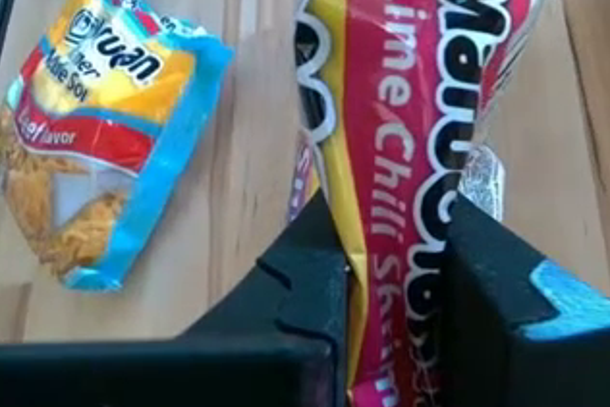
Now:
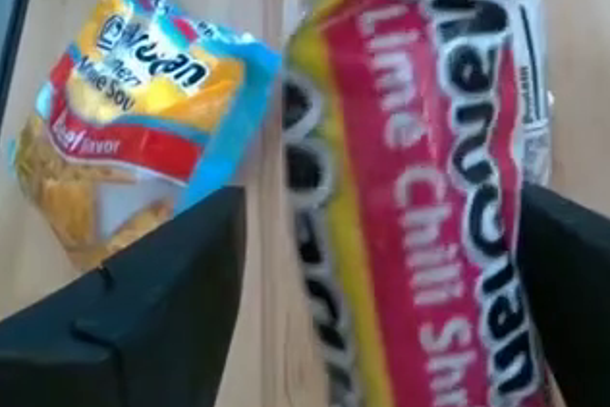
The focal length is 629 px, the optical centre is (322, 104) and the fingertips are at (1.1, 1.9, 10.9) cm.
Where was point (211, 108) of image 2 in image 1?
[162, 101]
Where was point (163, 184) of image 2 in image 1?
[116, 174]
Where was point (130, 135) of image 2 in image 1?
[85, 127]
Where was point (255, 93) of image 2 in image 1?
[205, 87]
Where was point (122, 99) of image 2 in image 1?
[81, 91]
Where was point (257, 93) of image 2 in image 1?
[207, 87]
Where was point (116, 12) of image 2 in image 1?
[85, 6]
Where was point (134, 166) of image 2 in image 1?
[88, 157]
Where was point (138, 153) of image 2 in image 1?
[92, 144]
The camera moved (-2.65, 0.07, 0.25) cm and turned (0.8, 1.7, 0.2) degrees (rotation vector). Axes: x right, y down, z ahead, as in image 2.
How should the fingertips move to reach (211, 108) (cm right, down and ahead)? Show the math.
Match in image 1: (162, 101)
Lens distortion: small
Corrected for the turn = (162, 101) rotated by (-0.8, -1.7, -0.2) degrees = (142, 110)
Shift in x = 142 - 211 = -69 px
Pixels from centre = 142 - 322 = -180 px
Depth = (focal length · move right - pixels from centre · move ahead) / shift = (629 · (-2.65) - (-180) · 0.25) / (-69) = (-1666.85 - (-45)) / (-69) = -1621.85 / (-69) = 23.5 cm
Right of the camera = (x - centre x) · depth / focal length = (211 - 322) · 23.5 / 629 = -4.1 cm
Down from the camera = (y - centre y) · depth / focal length = (108 - 104) · 23.5 / 629 = 0.1 cm
Offset = (right, down, depth) - fingertips = (-4.1, 0.1, 23.5) - (1.1, 1.9, 10.9) = (-5.2, -1.8, 12.6) cm
Would closing now pinch that exact spot? no
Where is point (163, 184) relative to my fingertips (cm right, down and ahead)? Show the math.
Match in image 1: (116, 174)
Lens distortion: small
Corrected for the turn = (116, 174) rotated by (-0.8, -1.7, -0.2) degrees = (95, 184)
Shift in x = 95 - 163 = -68 px
Pixels from centre = 95 - 322 = -227 px
Depth = (focal length · move right - pixels from centre · move ahead) / shift = (629 · (-2.65) - (-227) · 0.25) / (-68) = (-1666.85 - (-56.75)) / (-68) = -1610.1 / (-68) = 23.7 cm
Right of the camera = (x - centre x) · depth / focal length = (163 - 322) · 23.7 / 629 = -6.0 cm
Down from the camera = (y - centre y) · depth / focal length = (184 - 104) · 23.7 / 629 = 3.0 cm
Offset = (right, down, depth) - fingertips = (-6.0, 3.0, 23.7) - (1.1, 1.9, 10.9) = (-7.1, 1.1, 12.8) cm
Would closing now pinch that exact spot? no
